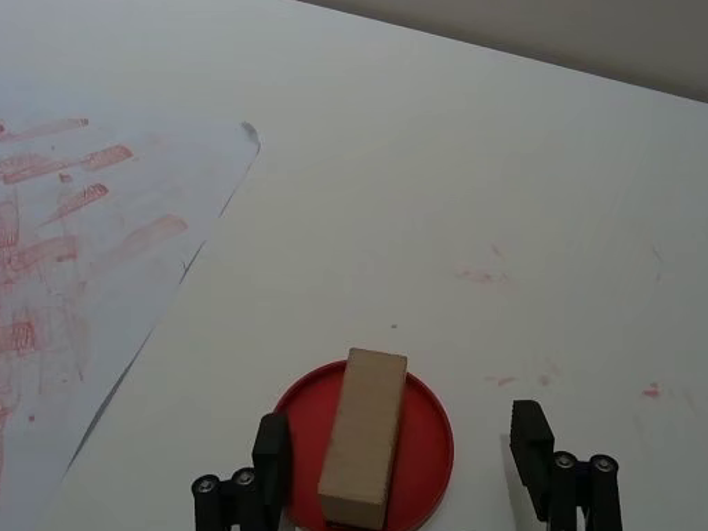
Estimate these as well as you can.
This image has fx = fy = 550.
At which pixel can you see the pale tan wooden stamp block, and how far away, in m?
(363,436), 0.160 metres
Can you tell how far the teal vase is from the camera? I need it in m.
Teal vase not visible
